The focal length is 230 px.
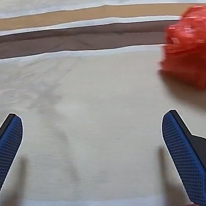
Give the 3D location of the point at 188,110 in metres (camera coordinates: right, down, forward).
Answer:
(0.057, 0.007, 0.143)

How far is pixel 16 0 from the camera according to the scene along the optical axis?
0.22m

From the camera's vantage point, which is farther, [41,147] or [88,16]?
[88,16]

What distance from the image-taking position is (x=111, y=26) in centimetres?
18.8

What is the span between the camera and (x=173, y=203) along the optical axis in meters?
0.11

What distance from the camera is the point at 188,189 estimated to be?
0.278 feet

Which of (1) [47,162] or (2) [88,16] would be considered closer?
(1) [47,162]

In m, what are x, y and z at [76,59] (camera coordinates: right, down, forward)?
(-0.020, -0.033, 0.170)

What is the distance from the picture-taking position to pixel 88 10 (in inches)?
7.97

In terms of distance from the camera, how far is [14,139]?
106 millimetres

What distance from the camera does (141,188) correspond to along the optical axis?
11.9 centimetres

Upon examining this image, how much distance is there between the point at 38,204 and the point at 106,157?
0.05 m

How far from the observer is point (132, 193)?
0.387 feet

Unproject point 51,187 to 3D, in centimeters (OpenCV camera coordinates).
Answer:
(-2.8, 4.9, 12.1)

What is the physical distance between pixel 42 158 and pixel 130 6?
0.16 meters

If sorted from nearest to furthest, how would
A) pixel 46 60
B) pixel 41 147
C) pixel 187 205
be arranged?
pixel 187 205, pixel 41 147, pixel 46 60

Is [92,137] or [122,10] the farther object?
[122,10]

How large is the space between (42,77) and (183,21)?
108 mm

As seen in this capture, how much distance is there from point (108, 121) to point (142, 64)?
5.3 cm

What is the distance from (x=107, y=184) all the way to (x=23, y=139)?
5.8 cm

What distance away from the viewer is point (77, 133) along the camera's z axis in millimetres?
138

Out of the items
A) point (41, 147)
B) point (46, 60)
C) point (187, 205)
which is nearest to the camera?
point (187, 205)
